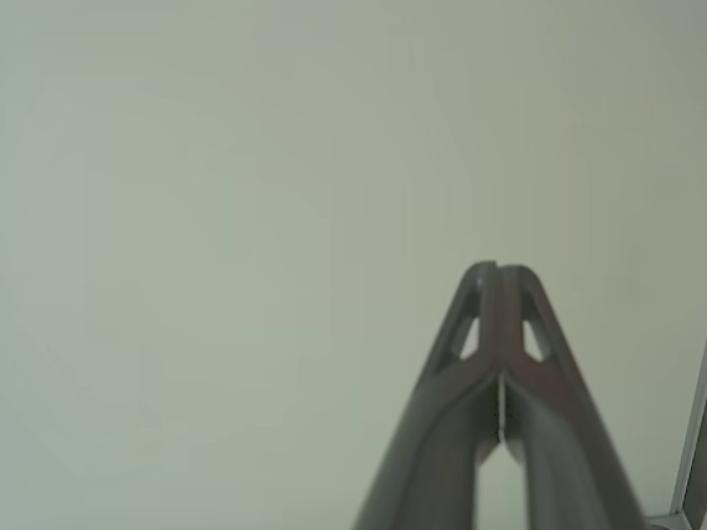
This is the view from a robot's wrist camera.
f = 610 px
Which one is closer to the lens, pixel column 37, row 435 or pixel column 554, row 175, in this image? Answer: pixel column 554, row 175
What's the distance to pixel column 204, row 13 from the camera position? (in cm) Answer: 67.5 centimetres
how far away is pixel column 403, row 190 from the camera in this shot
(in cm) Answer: 74.4 centimetres
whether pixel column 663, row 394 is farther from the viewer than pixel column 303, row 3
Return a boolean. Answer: true
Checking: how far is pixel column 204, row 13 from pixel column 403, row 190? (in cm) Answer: 27.9 centimetres
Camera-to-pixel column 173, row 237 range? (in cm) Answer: 79.1 centimetres
